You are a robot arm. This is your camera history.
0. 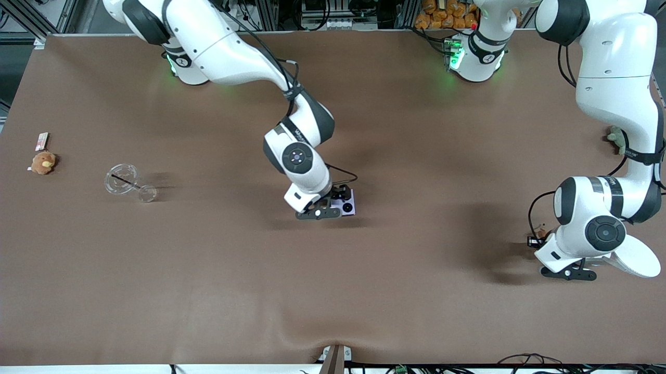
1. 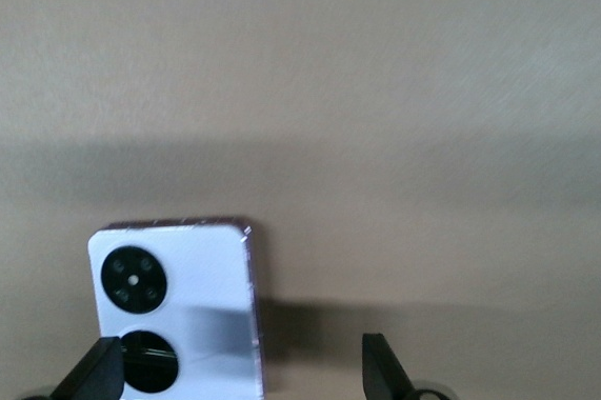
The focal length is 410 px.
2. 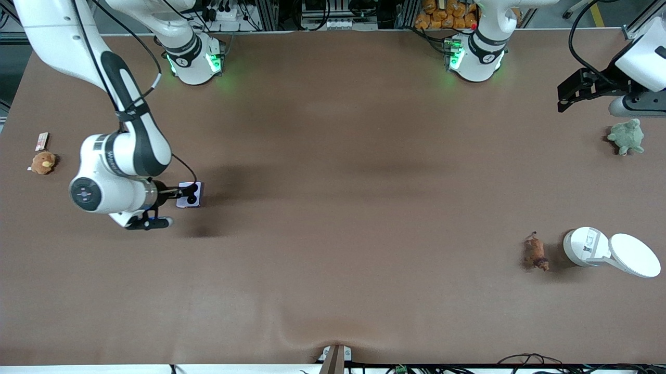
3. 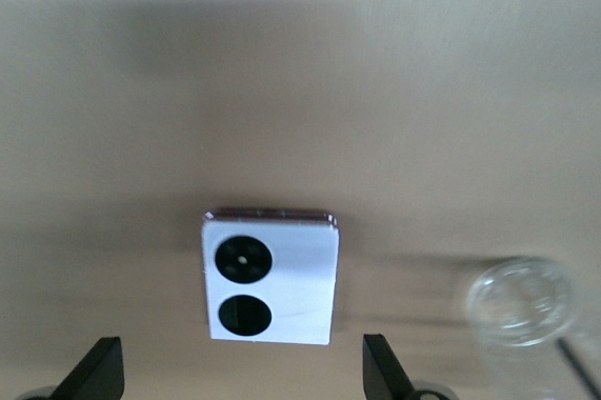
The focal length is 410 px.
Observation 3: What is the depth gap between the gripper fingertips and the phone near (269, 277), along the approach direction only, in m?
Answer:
0.069 m or so.
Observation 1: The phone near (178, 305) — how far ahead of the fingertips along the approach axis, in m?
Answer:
The phone near (178, 305): 0.008 m.
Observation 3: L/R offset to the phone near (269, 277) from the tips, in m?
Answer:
It comes to 0.011 m to the right.
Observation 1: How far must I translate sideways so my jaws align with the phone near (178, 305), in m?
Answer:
That's 0.027 m to the left.
